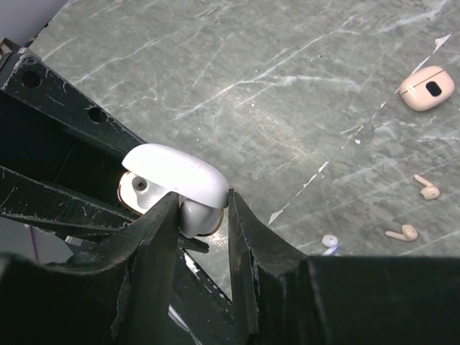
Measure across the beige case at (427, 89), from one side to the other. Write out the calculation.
Physical size ≈ 4.4 cm
Edge pixels: (417, 72), (437, 104)
Size in pixels = √((437 - 417)² + (104 - 72)²) = 38 px
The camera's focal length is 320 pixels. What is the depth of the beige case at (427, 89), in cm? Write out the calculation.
Distance from the camera = focal length × physical size / size in pixels = 320 × 4.4 / 38 = 37.1 cm
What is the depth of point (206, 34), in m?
0.477
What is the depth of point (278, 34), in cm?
44.9
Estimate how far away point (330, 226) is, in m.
0.389
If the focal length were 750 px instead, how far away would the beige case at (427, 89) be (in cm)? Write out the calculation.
Distance from the camera = focal length × physical size / size in pixels = 750 × 4.4 / 38 = 86.8 cm
